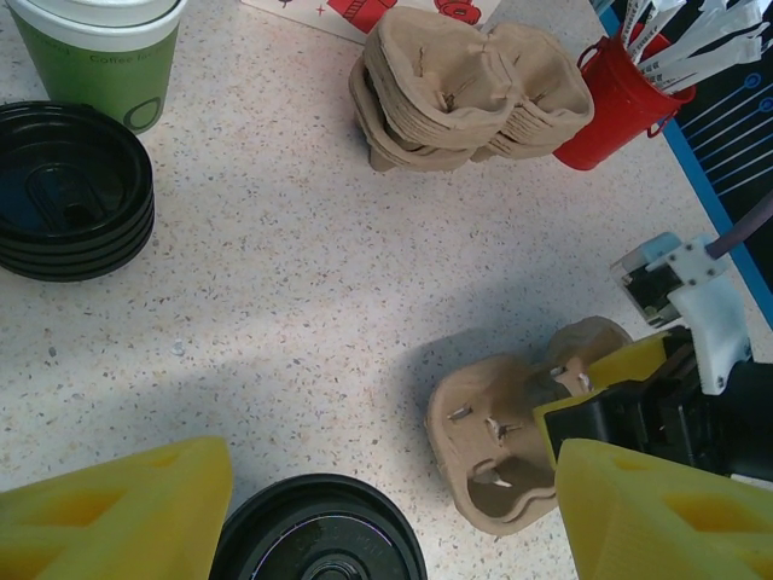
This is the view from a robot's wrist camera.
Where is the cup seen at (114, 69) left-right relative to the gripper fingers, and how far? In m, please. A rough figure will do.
0.15 metres left
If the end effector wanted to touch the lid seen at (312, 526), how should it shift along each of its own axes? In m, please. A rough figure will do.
0.03 metres left, 0.08 metres down, 0.04 metres forward
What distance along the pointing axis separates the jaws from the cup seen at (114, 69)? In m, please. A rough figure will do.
0.20 metres
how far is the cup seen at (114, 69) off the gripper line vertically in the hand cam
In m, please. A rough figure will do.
0.06 metres up
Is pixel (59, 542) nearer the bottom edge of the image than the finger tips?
yes
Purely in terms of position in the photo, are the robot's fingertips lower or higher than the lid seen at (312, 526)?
higher
